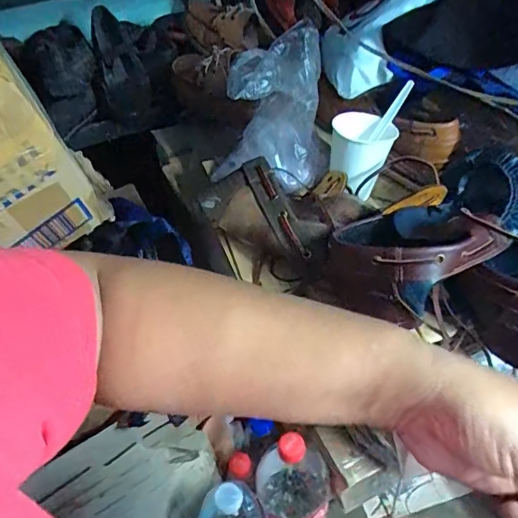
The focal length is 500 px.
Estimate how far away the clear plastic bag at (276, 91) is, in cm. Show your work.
Endpoints: (310, 21), (300, 180)
Physical size ≈ 19.0 cm
Size in pixels = √((310 - 300)² + (180 - 21)²) = 159 px
Depth = focal length · physical size / size in pixels = 500 · 19.0 / 159 = 59.7 cm
